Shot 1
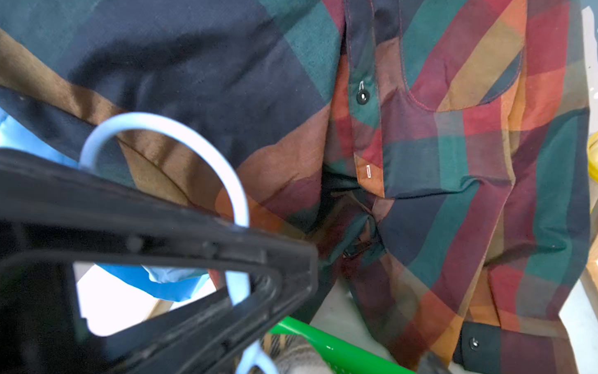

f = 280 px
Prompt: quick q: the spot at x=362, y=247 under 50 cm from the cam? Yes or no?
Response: Yes.

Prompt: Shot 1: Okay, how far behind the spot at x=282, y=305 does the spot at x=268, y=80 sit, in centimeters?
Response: 13

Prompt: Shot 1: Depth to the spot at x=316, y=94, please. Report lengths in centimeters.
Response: 22

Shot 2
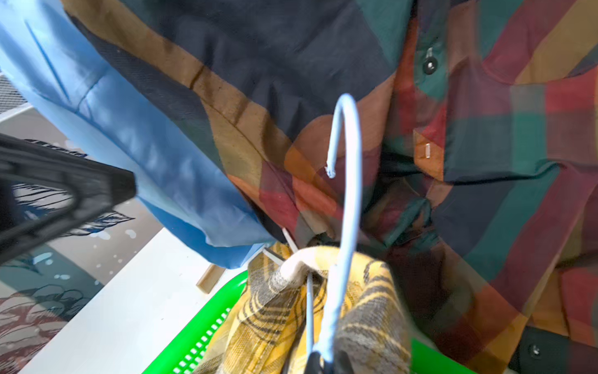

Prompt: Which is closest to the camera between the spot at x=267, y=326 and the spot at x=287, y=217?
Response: spot at x=267, y=326

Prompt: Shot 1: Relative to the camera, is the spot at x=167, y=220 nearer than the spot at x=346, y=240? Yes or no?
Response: Yes.

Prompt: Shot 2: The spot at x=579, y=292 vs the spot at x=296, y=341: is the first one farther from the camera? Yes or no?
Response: Yes.

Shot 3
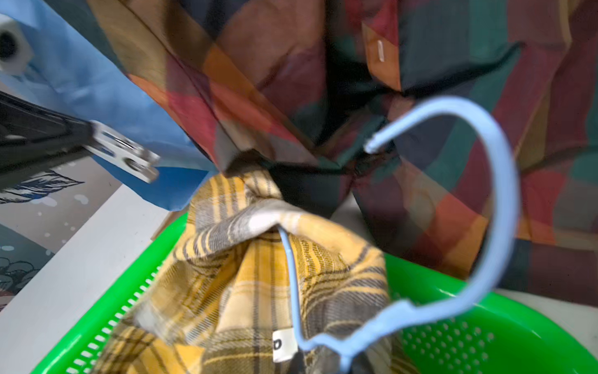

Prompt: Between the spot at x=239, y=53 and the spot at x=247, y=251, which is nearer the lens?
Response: spot at x=247, y=251

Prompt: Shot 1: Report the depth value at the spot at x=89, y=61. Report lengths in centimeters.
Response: 18

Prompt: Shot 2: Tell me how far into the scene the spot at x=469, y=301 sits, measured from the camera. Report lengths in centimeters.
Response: 26

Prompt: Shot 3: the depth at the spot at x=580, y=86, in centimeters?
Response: 24

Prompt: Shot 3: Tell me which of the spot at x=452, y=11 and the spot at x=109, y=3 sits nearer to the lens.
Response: spot at x=109, y=3

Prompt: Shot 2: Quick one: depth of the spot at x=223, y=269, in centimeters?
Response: 51

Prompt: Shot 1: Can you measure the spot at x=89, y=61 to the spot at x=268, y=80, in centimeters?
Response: 11

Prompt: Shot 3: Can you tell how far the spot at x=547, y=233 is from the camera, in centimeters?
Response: 23

